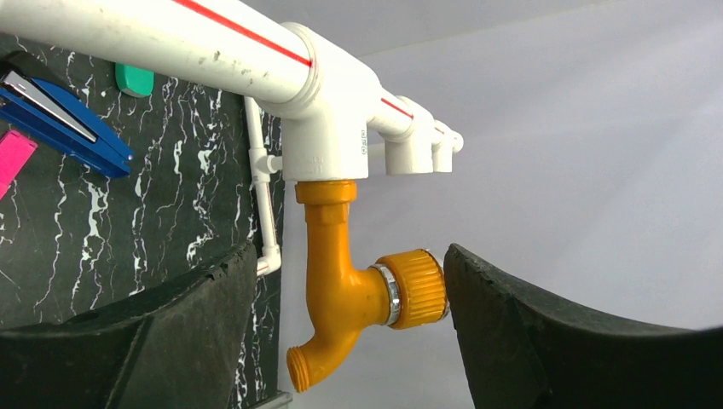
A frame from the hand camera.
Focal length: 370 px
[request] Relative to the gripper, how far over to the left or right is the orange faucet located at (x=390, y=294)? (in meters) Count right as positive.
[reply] 0.019
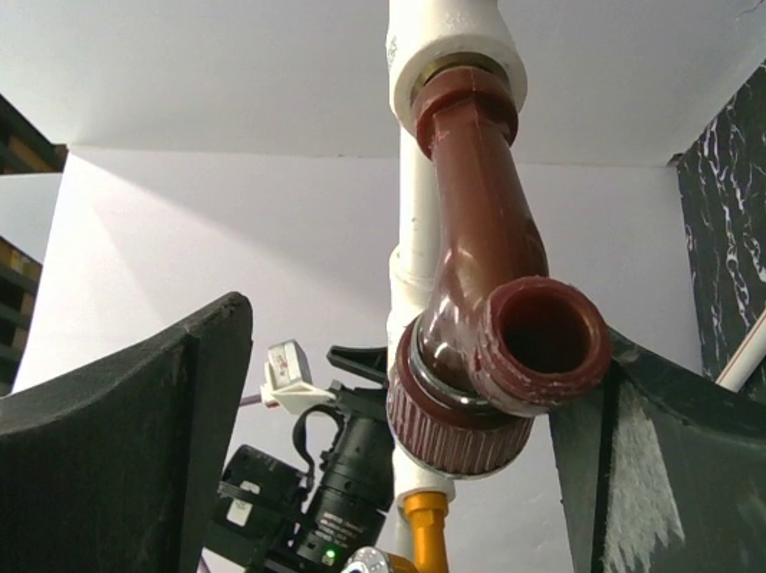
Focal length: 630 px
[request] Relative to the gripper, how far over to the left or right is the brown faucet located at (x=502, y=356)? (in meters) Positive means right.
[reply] 0.020
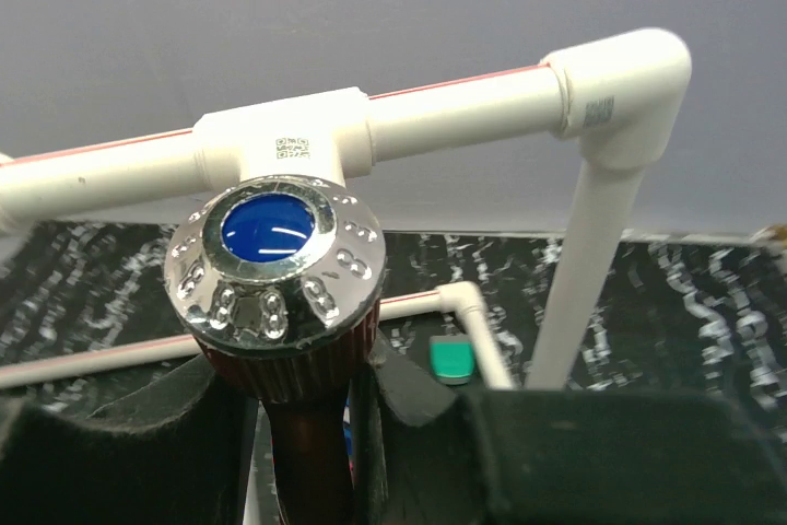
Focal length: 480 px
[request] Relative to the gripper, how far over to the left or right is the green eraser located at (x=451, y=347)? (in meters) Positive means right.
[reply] 0.146
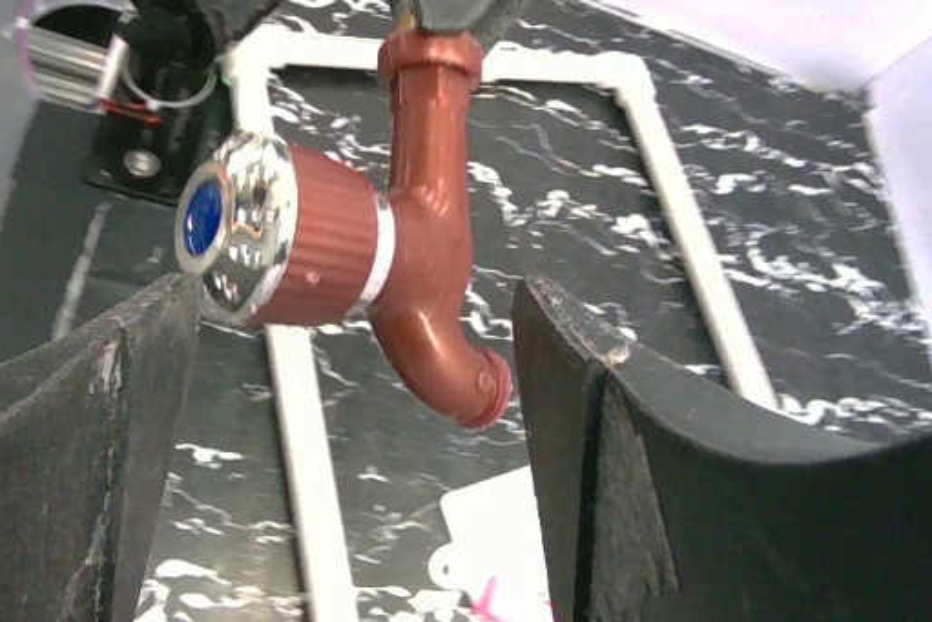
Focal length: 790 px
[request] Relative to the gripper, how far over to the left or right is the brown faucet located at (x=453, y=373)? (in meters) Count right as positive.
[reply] 0.021
